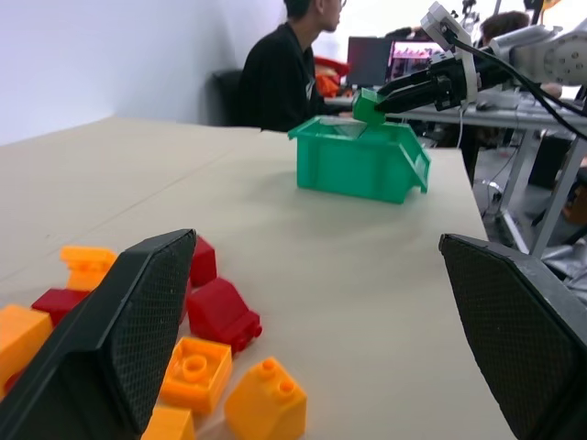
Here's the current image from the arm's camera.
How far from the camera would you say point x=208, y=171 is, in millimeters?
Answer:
523 millimeters
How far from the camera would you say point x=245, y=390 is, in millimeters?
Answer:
170 millimeters
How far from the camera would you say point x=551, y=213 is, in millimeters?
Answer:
1285 millimeters
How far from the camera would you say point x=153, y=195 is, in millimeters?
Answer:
444 millimeters
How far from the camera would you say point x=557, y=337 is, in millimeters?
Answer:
60 millimeters
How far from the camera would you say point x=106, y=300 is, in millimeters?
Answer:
63 millimeters
